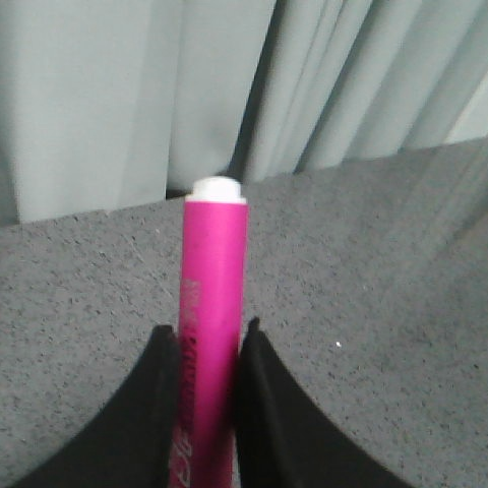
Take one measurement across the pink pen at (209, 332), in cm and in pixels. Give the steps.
Physical size ~ 1.3 cm
Edge pixels: (179, 331), (239, 334)
Size in pixels = sqrt((239 - 179)**2 + (334 - 331)**2) = 60 px
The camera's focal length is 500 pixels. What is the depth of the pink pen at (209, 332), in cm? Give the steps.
Depth = focal length * physical size / size in pixels = 500 * 1.3 / 60 = 10.8 cm
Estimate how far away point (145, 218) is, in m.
0.408
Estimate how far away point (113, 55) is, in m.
0.315
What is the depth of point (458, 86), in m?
0.650
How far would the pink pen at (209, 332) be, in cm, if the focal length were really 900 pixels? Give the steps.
Depth = focal length * physical size / size in pixels = 900 * 1.3 / 60 = 19.5 cm
